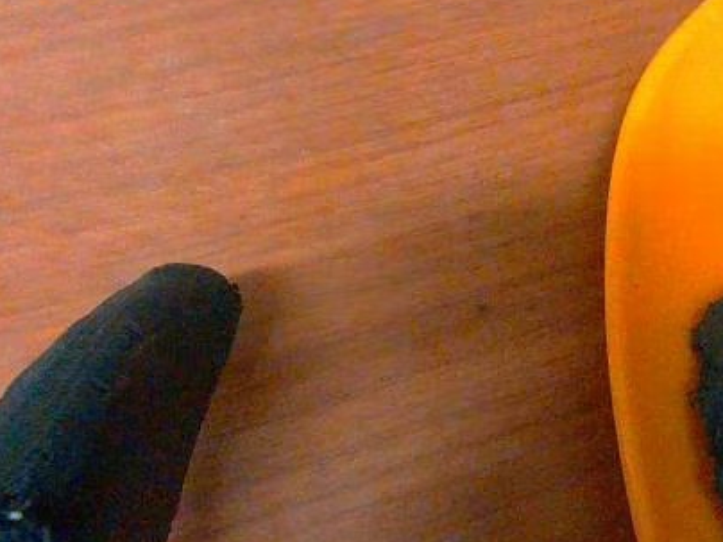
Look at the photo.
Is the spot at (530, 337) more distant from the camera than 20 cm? no
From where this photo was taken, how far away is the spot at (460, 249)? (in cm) 11.7 cm
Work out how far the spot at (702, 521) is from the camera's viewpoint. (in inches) 3.5 in
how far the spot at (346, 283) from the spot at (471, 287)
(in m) 0.020 m
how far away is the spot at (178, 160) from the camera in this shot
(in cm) 12.7 cm
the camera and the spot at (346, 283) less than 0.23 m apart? yes
